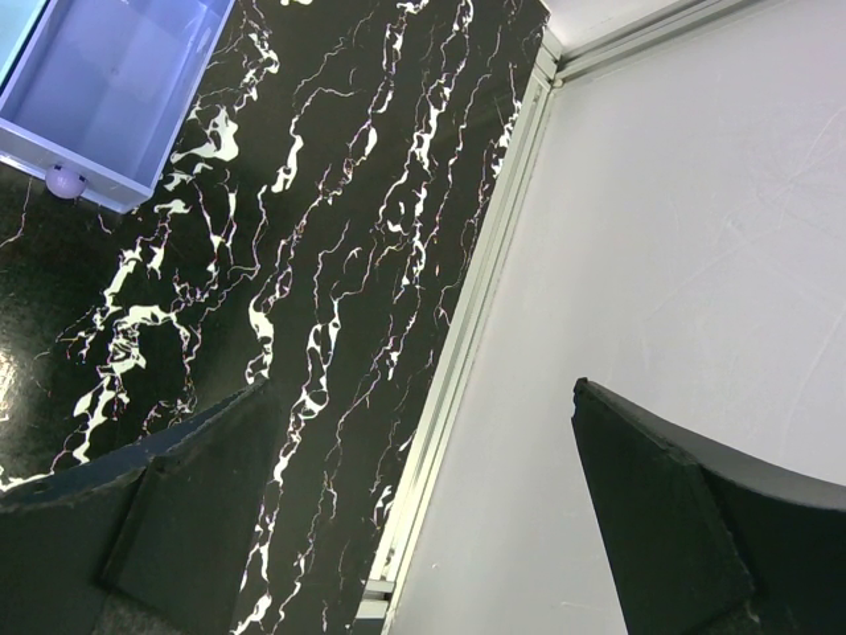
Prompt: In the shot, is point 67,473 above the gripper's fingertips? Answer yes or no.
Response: No

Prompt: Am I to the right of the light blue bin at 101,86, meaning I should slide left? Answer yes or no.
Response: Yes

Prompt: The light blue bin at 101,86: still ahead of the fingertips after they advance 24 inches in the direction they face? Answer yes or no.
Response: No

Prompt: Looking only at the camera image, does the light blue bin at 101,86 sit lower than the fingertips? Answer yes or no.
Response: No

